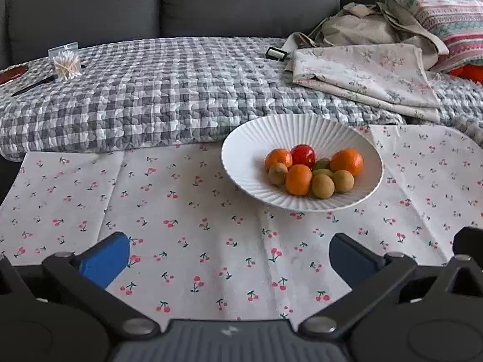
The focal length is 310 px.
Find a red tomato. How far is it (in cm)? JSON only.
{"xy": [303, 154], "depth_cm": 40.1}
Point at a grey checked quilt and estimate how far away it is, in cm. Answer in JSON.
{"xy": [162, 90], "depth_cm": 50.5}
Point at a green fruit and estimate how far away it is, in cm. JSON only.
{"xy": [321, 184], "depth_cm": 33.9}
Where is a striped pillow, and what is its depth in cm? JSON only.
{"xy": [476, 36], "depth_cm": 52.6}
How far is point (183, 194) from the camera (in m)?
0.393
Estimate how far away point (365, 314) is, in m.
0.062
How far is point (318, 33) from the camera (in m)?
0.812
